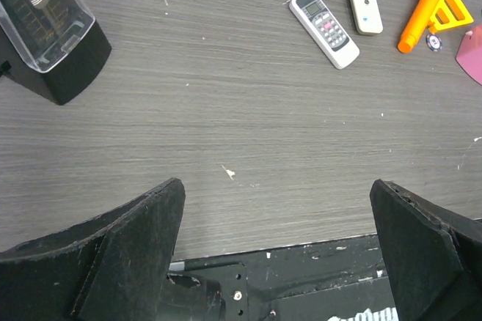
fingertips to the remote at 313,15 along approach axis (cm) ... 39.9
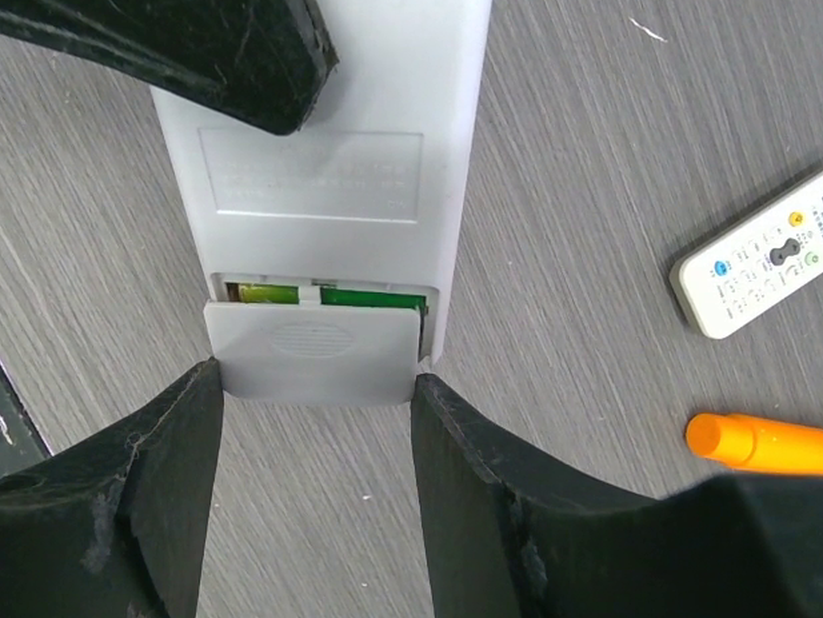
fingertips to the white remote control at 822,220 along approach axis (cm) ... 15.9
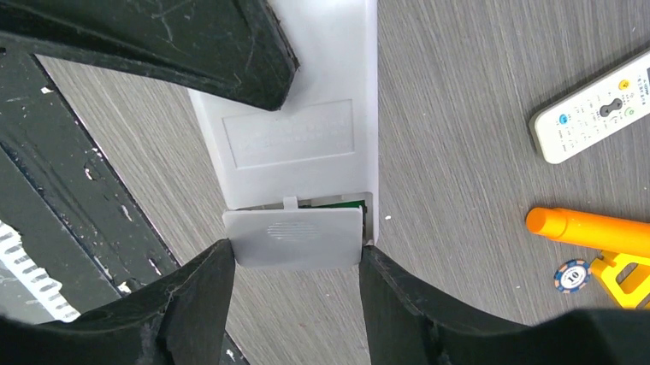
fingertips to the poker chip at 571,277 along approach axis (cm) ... 10.8
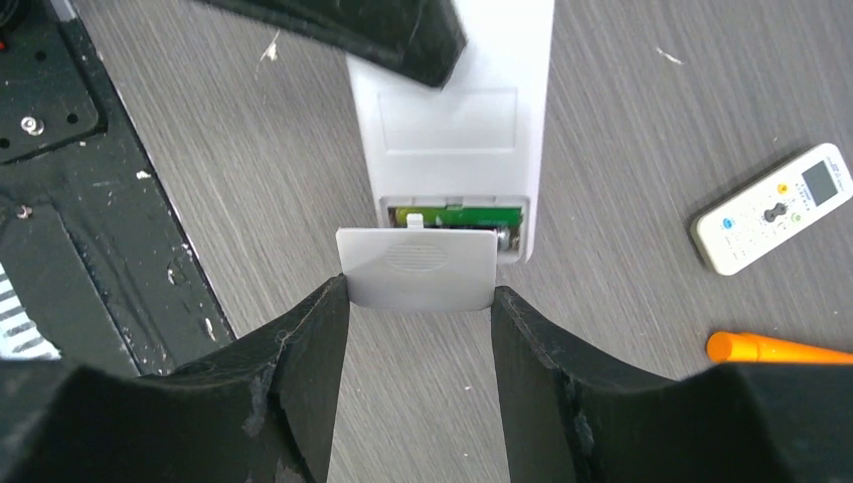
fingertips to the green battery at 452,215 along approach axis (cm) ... 1.2
